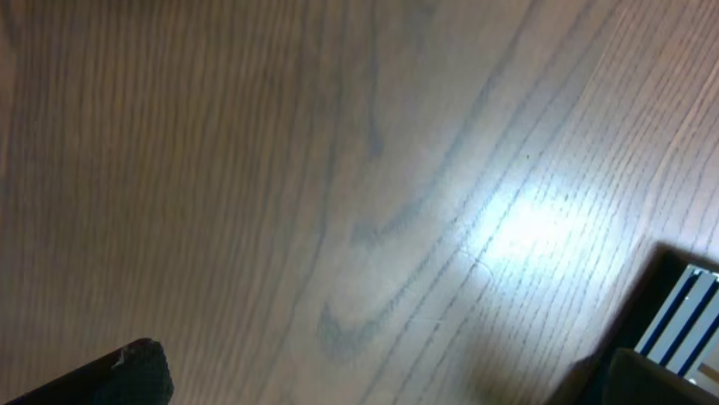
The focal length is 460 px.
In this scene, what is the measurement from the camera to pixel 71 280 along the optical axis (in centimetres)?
26.5

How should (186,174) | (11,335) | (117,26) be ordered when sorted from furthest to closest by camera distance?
1. (11,335)
2. (186,174)
3. (117,26)

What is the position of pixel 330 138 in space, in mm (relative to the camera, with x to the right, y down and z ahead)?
(-15, -34, 251)

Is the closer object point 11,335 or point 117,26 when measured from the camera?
point 117,26

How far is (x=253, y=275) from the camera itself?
274 millimetres

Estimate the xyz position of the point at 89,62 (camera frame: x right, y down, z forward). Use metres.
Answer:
(-0.130, -0.067, 0.228)

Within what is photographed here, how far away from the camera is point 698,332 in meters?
0.292

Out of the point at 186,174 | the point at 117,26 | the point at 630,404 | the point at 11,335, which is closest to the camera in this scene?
the point at 630,404

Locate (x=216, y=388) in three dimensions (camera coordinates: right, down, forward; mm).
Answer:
(-93, 122, 300)

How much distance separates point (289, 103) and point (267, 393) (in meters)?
0.191

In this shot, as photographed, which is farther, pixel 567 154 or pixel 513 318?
pixel 513 318

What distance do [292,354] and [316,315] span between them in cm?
3.4

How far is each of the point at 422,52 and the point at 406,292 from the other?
0.144 meters

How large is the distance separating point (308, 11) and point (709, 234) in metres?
0.296

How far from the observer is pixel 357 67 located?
24.0cm

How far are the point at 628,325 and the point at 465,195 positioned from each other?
15.7 centimetres

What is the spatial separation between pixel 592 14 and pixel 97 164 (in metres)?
0.275

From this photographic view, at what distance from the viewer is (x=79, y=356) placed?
0.282 metres

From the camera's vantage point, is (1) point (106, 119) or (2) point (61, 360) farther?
(2) point (61, 360)

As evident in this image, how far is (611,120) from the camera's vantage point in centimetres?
26.3

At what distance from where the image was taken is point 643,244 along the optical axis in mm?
294

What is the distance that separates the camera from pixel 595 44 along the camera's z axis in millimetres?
248

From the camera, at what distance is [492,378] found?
320 millimetres
